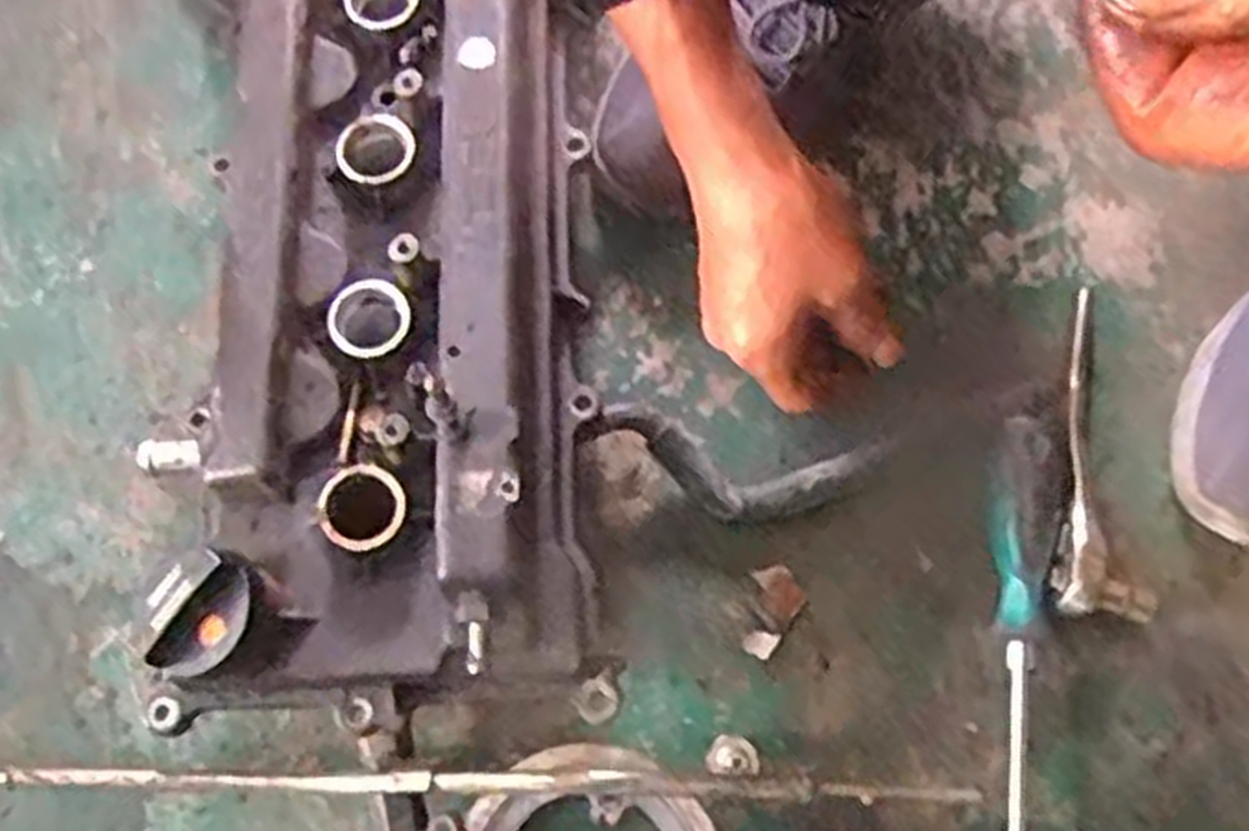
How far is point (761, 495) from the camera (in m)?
0.541
